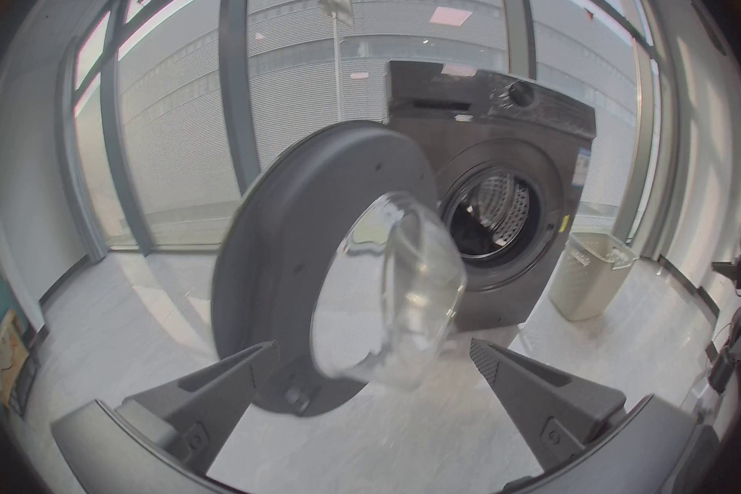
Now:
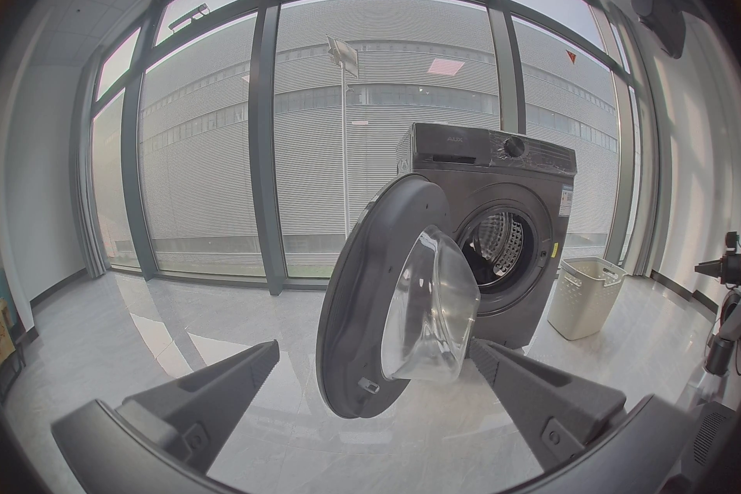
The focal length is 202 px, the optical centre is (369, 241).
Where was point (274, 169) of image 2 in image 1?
[258, 131]
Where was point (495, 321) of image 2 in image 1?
[490, 296]
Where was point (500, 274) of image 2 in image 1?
[500, 243]
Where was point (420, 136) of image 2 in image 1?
[397, 76]
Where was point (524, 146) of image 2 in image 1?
[534, 95]
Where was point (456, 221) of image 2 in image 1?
[445, 183]
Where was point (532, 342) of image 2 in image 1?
[529, 319]
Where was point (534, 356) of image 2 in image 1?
[530, 335]
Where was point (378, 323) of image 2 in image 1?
[295, 332]
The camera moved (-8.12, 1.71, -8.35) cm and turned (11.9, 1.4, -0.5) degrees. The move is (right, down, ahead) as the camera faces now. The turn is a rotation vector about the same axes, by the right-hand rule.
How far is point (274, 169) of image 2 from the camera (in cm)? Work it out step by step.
In image 1: (258, 131)
Lens distortion: too large to triangulate
Depth by eye ≈ 112.5 cm
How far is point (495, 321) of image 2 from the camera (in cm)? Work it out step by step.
In image 1: (490, 296)
Lens distortion: too large to triangulate
Depth by eye ≈ 64.4 cm
